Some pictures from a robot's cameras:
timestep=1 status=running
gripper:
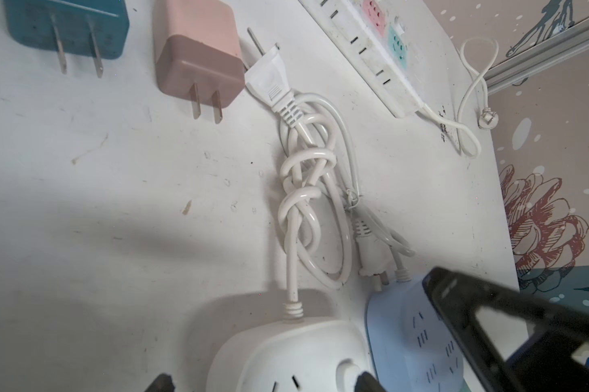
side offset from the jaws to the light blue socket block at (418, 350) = right: 11.7 cm
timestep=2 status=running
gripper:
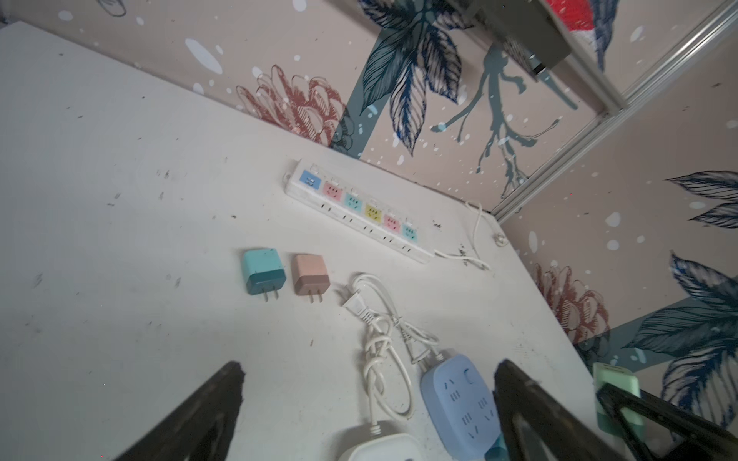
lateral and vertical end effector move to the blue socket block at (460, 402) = right: 12.1 cm, down: 25.1 cm
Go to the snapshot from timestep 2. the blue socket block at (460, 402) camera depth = 33.1 cm
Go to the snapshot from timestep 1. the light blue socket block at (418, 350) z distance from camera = 20.2 cm
